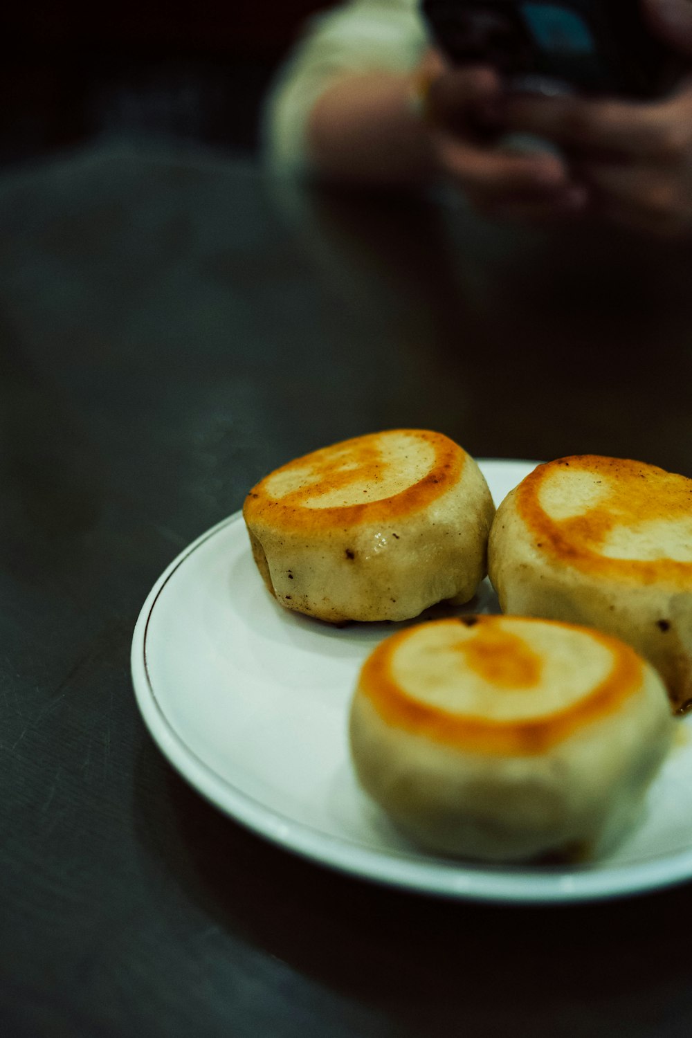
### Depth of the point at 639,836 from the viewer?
32 centimetres

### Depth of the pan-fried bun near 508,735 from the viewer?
31 centimetres

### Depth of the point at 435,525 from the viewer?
38 centimetres

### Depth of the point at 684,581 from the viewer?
35 centimetres

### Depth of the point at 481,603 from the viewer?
39 centimetres

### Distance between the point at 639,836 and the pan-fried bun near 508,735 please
4 centimetres

